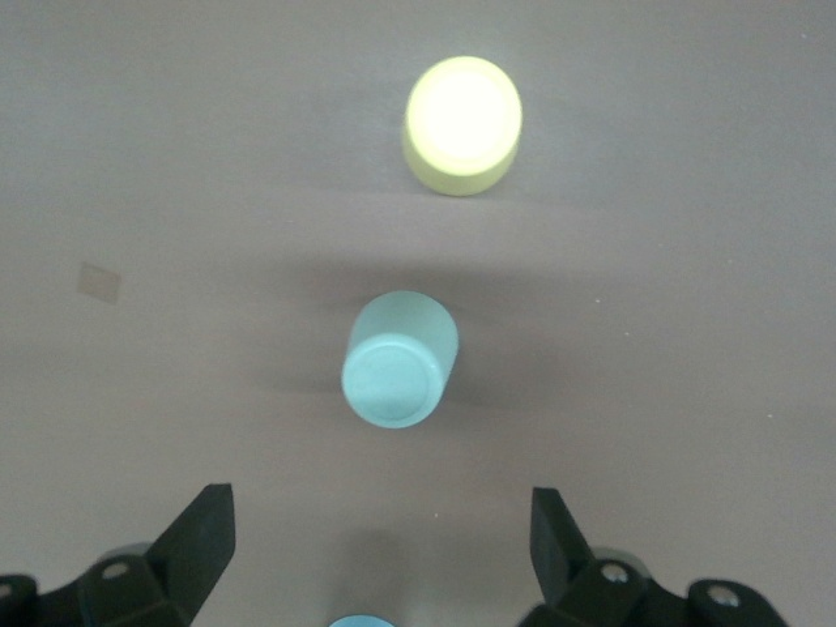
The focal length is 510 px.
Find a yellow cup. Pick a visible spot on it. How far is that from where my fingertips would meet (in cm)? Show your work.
Where the fingertips would meet: at (387, 499), depth ≈ 16.4 cm
Yellow cup: at (463, 126), depth ≈ 24.8 cm
Forward = object depth - fingertip depth = 24.8 - 16.4 = 8.4 cm
Right of the fingertips ≈ 3.1 cm
Down from the fingertips ≈ -15.3 cm
Straight-line distance = √(forward² + right² + down²) = √(8.4² + 3.1² + (-15.3)²) = 17.7 cm
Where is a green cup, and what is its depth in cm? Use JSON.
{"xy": [400, 359], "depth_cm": 27.7}
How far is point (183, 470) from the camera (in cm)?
39.2
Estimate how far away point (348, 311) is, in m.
0.357
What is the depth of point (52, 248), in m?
0.356
